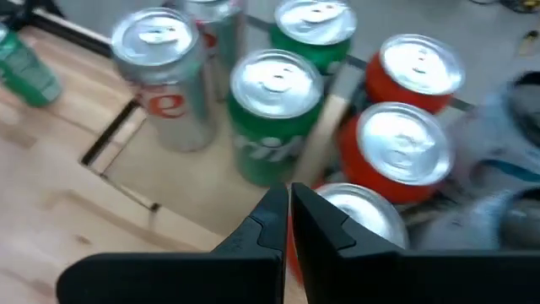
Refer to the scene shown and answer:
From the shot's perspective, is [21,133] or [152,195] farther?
[21,133]

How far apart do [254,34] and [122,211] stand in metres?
1.544

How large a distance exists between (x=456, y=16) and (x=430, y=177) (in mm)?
2305

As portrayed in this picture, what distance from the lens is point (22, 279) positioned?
350 millimetres

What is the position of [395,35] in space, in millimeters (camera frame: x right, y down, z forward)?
(823, -744, 1768)

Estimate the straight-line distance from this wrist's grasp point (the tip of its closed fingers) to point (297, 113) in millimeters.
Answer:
69

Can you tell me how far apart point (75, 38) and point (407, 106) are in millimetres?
600

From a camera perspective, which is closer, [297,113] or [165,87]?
[297,113]

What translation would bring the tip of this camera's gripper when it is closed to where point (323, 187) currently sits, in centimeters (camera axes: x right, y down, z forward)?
(1.9, 0.2, 4.0)

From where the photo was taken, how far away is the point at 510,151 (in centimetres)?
13.4

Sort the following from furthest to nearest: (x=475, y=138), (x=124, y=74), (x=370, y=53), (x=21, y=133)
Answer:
(x=370, y=53), (x=21, y=133), (x=124, y=74), (x=475, y=138)

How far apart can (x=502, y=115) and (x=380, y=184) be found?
2.70 inches

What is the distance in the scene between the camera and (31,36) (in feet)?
1.716

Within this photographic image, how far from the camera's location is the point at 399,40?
198 millimetres

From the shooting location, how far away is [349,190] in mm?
147

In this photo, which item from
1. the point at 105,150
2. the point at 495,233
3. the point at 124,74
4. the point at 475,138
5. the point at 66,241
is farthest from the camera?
the point at 66,241

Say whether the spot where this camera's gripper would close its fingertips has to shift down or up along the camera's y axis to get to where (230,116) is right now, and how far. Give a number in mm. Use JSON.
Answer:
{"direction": "up", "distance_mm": 41}

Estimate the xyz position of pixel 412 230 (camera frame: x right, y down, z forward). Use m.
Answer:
(0.088, 0.050, 0.167)

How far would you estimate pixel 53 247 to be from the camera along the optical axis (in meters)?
0.368

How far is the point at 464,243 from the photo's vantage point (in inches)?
4.75

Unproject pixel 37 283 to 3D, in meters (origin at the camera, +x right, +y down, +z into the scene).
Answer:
(-0.296, 0.171, 0.349)

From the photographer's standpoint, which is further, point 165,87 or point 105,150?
point 105,150

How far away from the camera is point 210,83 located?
222 millimetres

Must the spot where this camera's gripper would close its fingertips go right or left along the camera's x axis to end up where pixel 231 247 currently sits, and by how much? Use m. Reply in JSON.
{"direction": "left", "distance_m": 0.019}

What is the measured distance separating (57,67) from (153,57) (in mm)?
452

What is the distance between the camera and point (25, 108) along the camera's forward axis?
45.7 cm

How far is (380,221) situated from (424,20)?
2175mm
